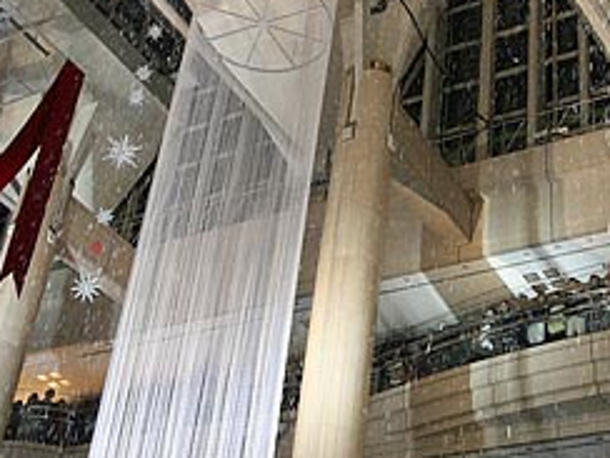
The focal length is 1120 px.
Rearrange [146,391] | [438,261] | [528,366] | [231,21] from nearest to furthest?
[146,391]
[231,21]
[528,366]
[438,261]

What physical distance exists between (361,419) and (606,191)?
6792 mm

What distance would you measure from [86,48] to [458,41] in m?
7.62

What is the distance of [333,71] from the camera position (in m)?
14.8

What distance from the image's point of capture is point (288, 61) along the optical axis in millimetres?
11913

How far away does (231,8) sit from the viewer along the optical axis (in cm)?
1261

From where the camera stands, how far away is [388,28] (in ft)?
50.1

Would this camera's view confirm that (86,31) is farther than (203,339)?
Yes

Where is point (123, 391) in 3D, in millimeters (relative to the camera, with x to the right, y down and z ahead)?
(-1676, 1509, 10536)

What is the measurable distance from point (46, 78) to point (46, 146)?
8.90 ft

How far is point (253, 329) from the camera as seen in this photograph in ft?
34.1

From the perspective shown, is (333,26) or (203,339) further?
(333,26)

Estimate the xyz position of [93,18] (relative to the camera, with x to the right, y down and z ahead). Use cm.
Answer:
(-311, -311, 1676)

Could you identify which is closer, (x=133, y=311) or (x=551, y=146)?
(x=133, y=311)

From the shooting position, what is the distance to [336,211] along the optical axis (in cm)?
1357

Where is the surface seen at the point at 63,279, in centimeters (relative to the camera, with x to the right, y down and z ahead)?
(-475, 99, 2248)

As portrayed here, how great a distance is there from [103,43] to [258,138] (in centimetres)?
615

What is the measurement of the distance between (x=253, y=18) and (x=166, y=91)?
5405 millimetres

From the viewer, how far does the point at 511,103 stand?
20.0m

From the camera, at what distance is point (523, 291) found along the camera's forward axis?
18.5m

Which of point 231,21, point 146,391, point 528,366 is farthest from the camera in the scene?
point 528,366

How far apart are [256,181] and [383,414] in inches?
259

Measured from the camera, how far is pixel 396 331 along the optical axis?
20.3 meters
